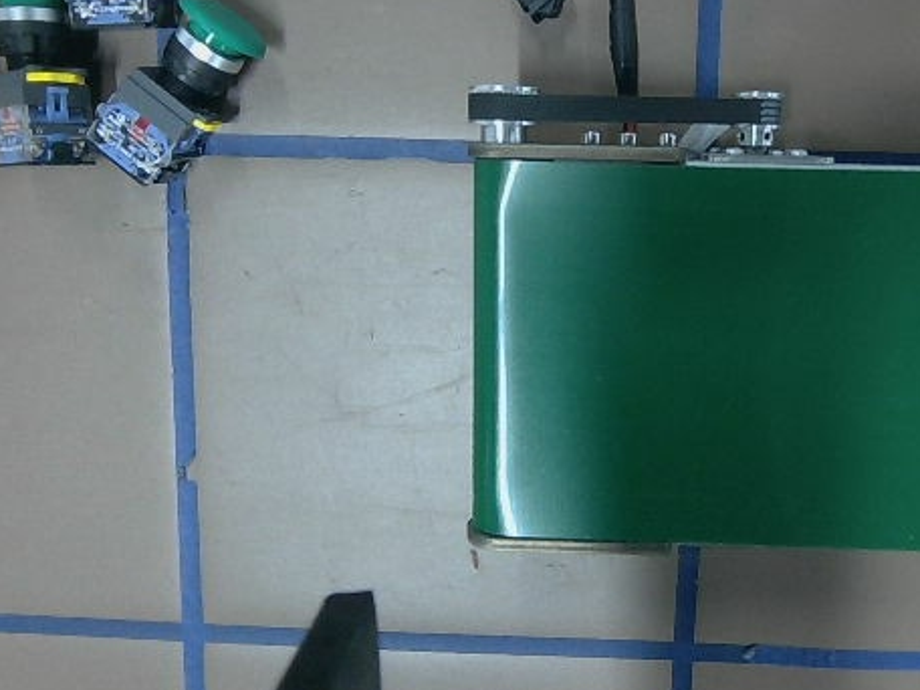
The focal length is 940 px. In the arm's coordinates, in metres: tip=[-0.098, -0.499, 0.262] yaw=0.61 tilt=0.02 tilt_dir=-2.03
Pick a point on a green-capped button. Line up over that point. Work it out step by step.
Green-capped button: pixel (216, 25)
Going straight down, the gripper lands at: (626, 357)
Offset right in the image ≈ -0.166 m
Offset up in the image ≈ 0.136 m
Image right, in the arm's axes = (cos(yaw), sin(yaw)) = (cos(0.61), sin(0.61)) = (0.820, 0.573)
Image up, in the arm's axes = (-sin(yaw), cos(yaw)) = (-0.573, 0.820)
Move = offset right × image right + offset up × image up = -0.166 × (0.820, 0.573) + 0.136 × (-0.573, 0.820) = (-0.214, 0.016) m
Target = tip + move = (-0.098, -0.499) + (-0.214, 0.016) = (-0.312, -0.483) m
Length of the move = √((-0.214)² + 0.016²) = 0.215 m
Already lined up (within 0.02 m)? 0.215 ≥ 0.02, so no
